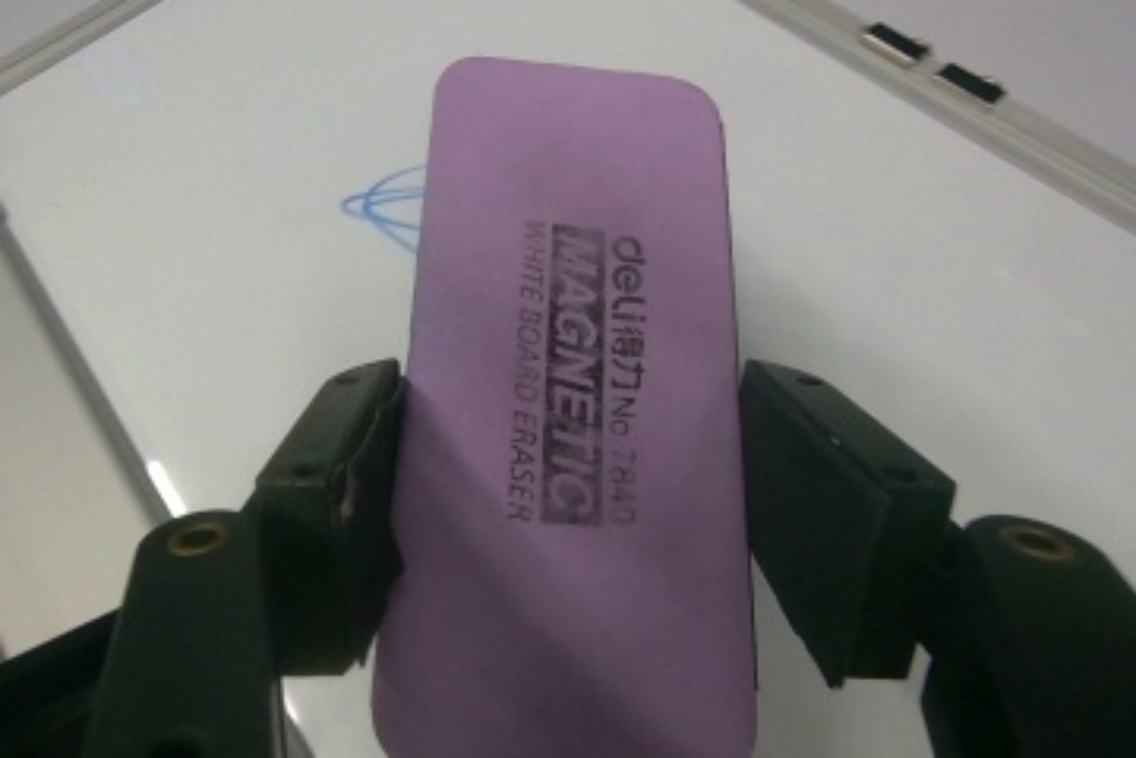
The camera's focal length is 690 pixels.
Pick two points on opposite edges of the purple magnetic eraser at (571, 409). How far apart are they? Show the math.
True size ≈ 4.4 cm
Edge pixels: (408, 409), (733, 409)
Apparent size = 733 - 408 = 325 px
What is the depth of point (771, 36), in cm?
21.7
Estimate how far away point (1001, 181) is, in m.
0.185
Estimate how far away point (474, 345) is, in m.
0.095
